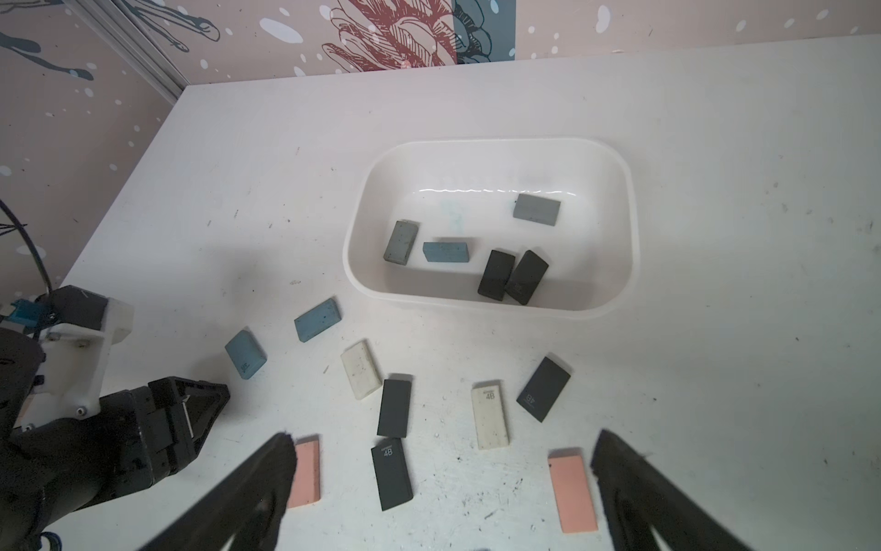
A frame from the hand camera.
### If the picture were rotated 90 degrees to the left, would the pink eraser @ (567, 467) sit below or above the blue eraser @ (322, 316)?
above

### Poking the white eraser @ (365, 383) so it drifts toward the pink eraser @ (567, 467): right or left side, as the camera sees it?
left

